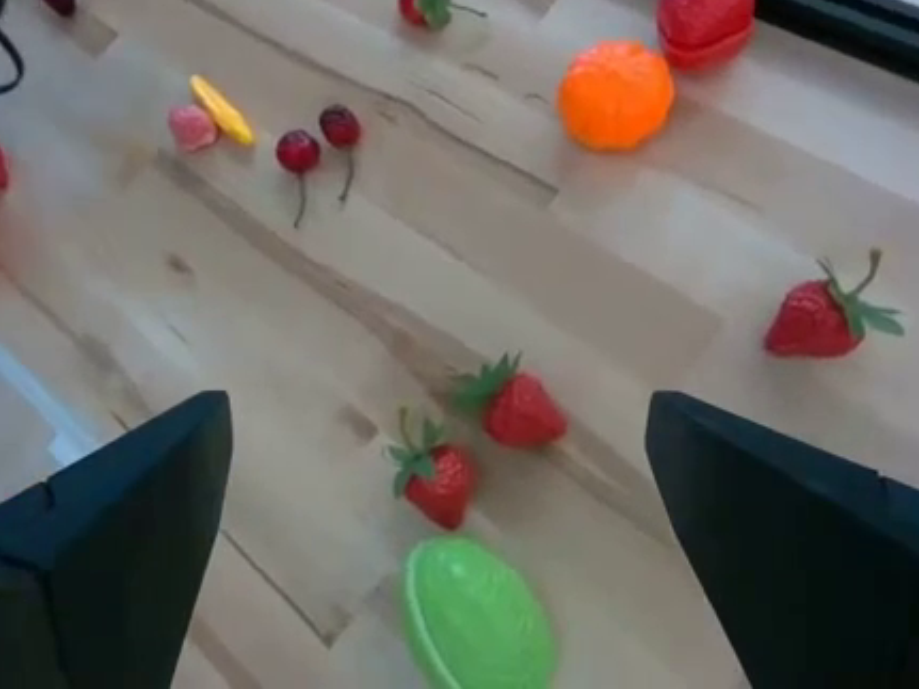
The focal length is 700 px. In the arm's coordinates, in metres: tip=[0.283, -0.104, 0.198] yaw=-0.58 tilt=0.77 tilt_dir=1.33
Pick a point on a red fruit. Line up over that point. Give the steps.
Red fruit: at (826, 316)
Going straight down, the gripper lands at: (571, 509)
Offset right in the image: about 0.104 m
Offset up in the image: about 0.068 m
Image right, in the arm's axes = (cos(yaw), sin(yaw)) = (cos(-0.58), sin(-0.58)) = (0.836, -0.548)
Image up, in the arm's axes = (-sin(yaw), cos(yaw)) = (0.548, 0.836)
Move = offset right * image right + offset up * image up = 0.104 * (0.836, -0.548) + 0.068 * (0.548, 0.836) = (0.124, 0.000) m
New position = tip + move = (0.283, -0.104) + (0.124, 0.000) = (0.407, -0.104) m
Distance to move = sqrt(0.124^2 + 0.000^2) = 0.124 m
Lined up before moving (within 0.02 m)? 0.124 >= 0.02, so no
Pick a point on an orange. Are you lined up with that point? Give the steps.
Orange: at (617, 90)
Going straight down, the gripper lands at: (571, 509)
Offset right in the image: about 0.039 m
Offset up in the image: about 0.178 m
Image right, in the arm's axes = (cos(yaw), sin(yaw)) = (cos(-0.58), sin(-0.58)) = (0.836, -0.548)
Image up, in the arm's axes = (-sin(yaw), cos(yaw)) = (0.548, 0.836)
Move = offset right * image right + offset up * image up = 0.039 * (0.836, -0.548) + 0.178 * (0.548, 0.836) = (0.130, 0.127) m
New position = tip + move = (0.283, -0.104) + (0.130, 0.127) = (0.413, 0.023) m
Distance to move = sqrt(0.130^2 + 0.127^2) = 0.182 m
Lined up (within 0.02 m)? 0.182 >= 0.02, so no
